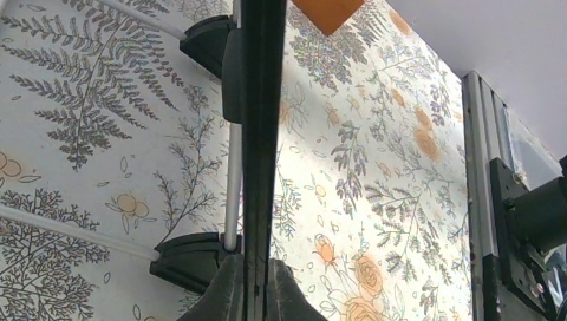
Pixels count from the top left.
What's the depth of the point at (103, 280) in this frame (centimeters)? Digits only.
20.8
I'd like to know which is nearer the camera: the point at (540, 235) or the point at (142, 234).
point at (142, 234)
How far away does the point at (182, 209) sit from the point where this was shot (centimeters)? Digits only.
25.9
Range to the point at (78, 222) (centimeters)? Digits only.
21.6
For the point at (118, 11) and the point at (445, 28), whose distance to the camera is larger?
point at (445, 28)
How far does the point at (118, 11) sit from the point at (540, 235) (centimeters)? Digits only.
43.4
